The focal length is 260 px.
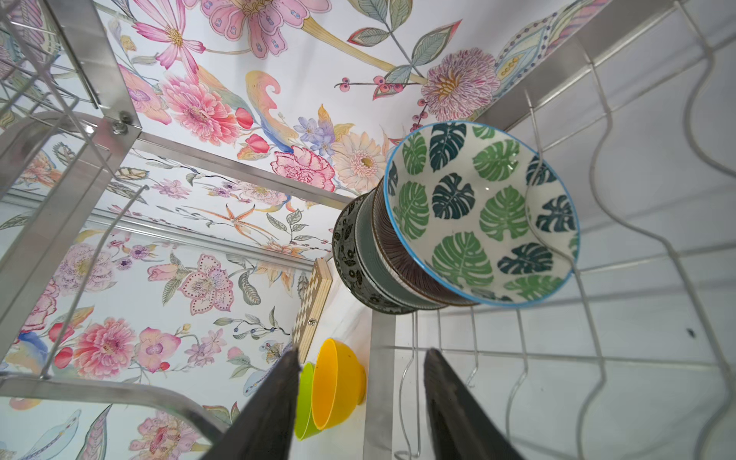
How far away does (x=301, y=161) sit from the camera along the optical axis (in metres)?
0.477

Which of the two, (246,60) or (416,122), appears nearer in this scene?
(246,60)

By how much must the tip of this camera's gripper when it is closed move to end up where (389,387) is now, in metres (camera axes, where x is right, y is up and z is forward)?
(0.033, -0.110, 0.166)

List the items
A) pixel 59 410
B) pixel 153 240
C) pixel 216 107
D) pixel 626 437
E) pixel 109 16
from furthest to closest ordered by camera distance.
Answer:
pixel 153 240
pixel 59 410
pixel 216 107
pixel 109 16
pixel 626 437

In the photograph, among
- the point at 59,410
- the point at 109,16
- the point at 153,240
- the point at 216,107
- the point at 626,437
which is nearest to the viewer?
the point at 626,437

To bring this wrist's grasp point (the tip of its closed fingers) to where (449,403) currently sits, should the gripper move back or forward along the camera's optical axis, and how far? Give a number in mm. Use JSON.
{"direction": "back", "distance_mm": 25}

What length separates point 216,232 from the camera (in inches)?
30.41

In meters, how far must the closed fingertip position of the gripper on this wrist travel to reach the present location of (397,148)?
0.123

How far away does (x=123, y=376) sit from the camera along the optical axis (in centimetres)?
63.6

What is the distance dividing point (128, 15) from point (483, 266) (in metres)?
0.441

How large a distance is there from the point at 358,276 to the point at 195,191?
536 mm

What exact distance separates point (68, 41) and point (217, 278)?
0.721m

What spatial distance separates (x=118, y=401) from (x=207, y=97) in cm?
35.1

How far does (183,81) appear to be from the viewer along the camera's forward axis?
356mm

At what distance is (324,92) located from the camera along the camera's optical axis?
13.82 inches

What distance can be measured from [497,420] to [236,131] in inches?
18.86

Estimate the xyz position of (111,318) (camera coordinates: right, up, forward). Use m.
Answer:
(-0.636, -0.242, 0.663)

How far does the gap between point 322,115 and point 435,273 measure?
31.4 cm

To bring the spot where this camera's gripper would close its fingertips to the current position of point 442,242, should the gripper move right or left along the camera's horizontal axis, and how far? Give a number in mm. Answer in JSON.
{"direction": "right", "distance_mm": 64}

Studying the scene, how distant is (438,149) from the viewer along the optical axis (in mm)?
196

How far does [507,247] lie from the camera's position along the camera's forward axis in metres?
0.185

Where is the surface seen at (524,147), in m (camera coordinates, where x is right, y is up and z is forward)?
(0.118, 0.047, 0.183)

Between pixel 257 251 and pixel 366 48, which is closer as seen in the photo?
pixel 366 48

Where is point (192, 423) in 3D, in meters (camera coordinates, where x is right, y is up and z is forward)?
(-0.125, -0.145, 0.193)

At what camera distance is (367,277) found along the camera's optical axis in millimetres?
210

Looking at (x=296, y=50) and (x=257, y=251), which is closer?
(x=296, y=50)

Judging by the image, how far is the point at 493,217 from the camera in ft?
0.660
